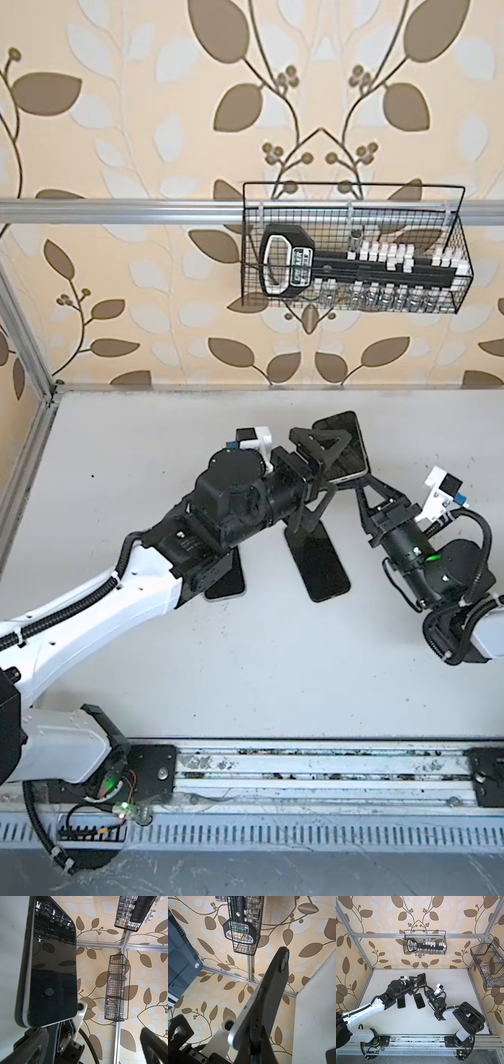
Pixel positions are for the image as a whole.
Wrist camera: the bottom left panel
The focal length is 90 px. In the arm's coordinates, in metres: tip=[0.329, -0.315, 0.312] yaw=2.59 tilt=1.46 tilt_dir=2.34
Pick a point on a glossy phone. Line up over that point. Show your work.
Glossy phone: pixel (53, 960)
Where the gripper would land: (52, 1028)
Error right in the image ≈ 0.052 m
Error up in the image ≈ 0.044 m
Image right, in the arm's axes = (cos(yaw), sin(yaw)) = (cos(2.59), sin(2.59)) = (-0.852, 0.524)
Image up, in the arm's axes = (-sin(yaw), cos(yaw)) = (-0.524, -0.852)
Move = error right * image right + error up * image up = 0.052 * (-0.852, 0.524) + 0.044 * (-0.524, -0.852) = (-0.067, -0.010) m
Target = tip + move = (0.329, -0.315) + (-0.067, -0.010) = (0.262, -0.325) m
Distance to move = sqrt((-0.067)^2 + (-0.010)^2) = 0.068 m
Lined up already (within 0.02 m)? 0.068 >= 0.02, so no
